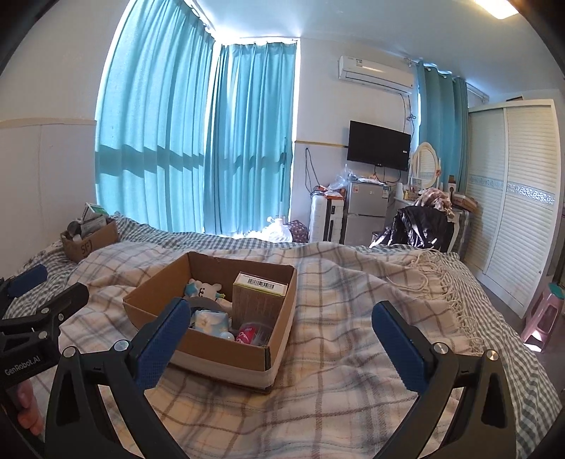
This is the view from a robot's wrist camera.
Q1. depth of point (217, 175) relative to point (385, 402), how much more
Use a full sentence.
A1. Compared with point (385, 402), point (217, 175) is farther from the lens by 2.15 meters.

Q2. From this vantage point, how far off is point (338, 84)? Use a full sentence.
A2. Point (338, 84) sits 1.86 meters from the camera.

Q3. Quick one: depth of point (399, 234)? Use a full sentence.
A3. Relative to the camera, point (399, 234) sits at a depth of 1.29 meters.

Q4. Please tell me whether point (124, 197) or point (343, 136) is farther from the camera. Use a full sentence.
A4. Of point (124, 197) and point (343, 136), the more distant from the viewpoint is point (343, 136).

